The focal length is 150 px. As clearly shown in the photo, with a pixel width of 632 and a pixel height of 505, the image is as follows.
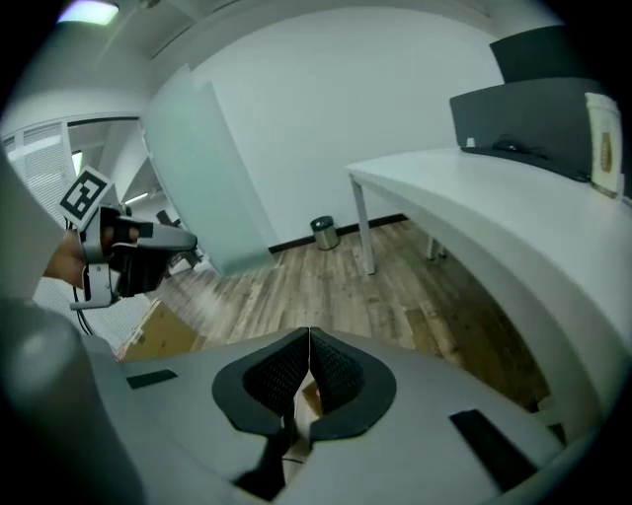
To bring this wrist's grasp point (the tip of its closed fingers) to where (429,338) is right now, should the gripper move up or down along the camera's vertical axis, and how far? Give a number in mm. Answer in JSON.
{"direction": "down", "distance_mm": 388}

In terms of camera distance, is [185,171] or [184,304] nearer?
[185,171]

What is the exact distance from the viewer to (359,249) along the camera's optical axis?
1.390m

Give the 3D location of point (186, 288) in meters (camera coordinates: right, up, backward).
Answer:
(-2.064, -0.613, -1.983)

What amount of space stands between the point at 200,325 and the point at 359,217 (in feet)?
5.533

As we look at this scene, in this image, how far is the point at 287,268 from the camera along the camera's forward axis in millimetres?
1505

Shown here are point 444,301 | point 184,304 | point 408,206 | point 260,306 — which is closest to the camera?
point 408,206

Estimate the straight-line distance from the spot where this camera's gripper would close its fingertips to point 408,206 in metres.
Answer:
0.213

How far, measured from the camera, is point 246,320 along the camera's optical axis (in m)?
1.089

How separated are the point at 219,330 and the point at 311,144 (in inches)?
72.86

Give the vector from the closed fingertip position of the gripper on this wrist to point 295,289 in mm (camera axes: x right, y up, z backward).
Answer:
(-136, -267, -1111)

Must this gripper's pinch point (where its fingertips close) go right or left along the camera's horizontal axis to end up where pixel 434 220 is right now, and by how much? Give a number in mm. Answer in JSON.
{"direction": "right", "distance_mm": 142}

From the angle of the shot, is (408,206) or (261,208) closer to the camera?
(408,206)

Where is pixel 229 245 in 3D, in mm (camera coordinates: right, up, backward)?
(-979, 69, -1633)

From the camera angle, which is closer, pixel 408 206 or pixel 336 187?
pixel 408 206

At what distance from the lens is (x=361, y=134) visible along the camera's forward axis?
3.734 ft

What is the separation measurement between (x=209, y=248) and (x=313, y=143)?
170.6cm

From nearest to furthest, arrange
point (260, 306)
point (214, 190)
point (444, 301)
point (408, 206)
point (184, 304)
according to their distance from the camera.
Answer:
point (408, 206) < point (444, 301) < point (260, 306) < point (214, 190) < point (184, 304)

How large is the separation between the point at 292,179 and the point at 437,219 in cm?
150.3

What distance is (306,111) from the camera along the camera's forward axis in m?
1.065

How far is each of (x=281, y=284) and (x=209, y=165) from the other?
141.3 cm

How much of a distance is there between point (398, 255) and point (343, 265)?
1.546 feet

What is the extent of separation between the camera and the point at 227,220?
59.73 inches

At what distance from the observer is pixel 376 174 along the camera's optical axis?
28.6 cm

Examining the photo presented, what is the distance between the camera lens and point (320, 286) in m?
1.156

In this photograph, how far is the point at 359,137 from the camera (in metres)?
1.155

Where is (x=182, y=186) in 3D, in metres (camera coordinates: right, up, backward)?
(-1.566, 0.768, -1.381)
